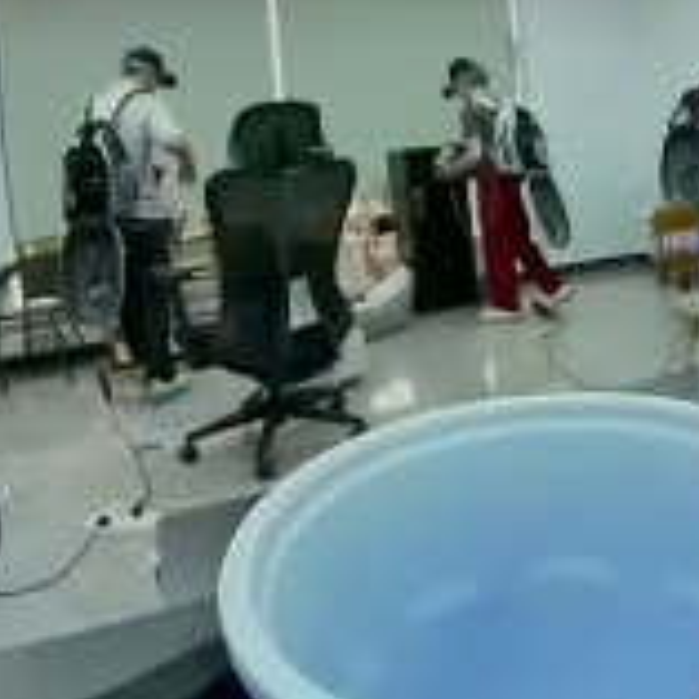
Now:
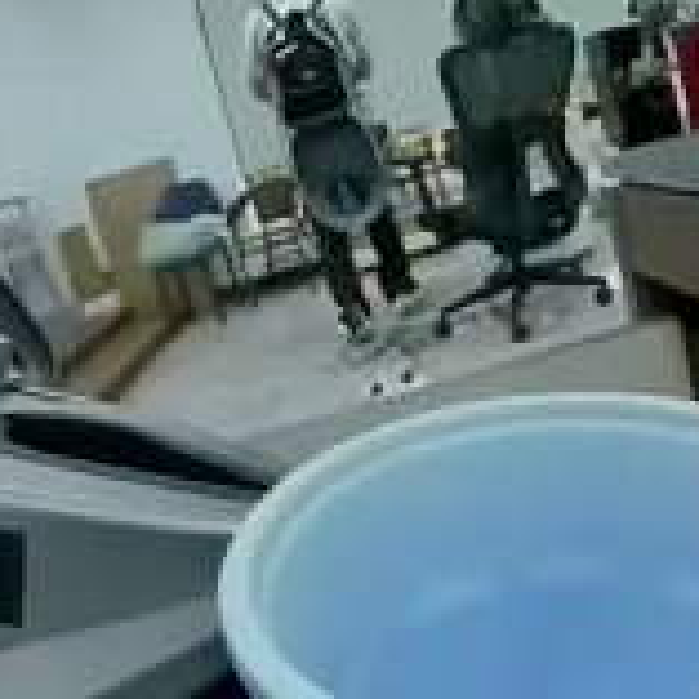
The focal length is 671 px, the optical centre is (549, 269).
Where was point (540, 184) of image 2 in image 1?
[301, 320]
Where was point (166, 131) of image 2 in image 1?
out of view
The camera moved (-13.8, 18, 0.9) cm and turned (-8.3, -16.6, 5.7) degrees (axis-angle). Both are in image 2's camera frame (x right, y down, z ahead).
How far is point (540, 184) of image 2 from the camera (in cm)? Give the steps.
In image 1: (301, 320)
Lens distortion: too large to triangulate
Depth ≈ 225.7 cm
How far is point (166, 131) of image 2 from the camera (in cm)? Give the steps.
In image 1: out of view, so can't triangulate
Depth ≈ 397.6 cm
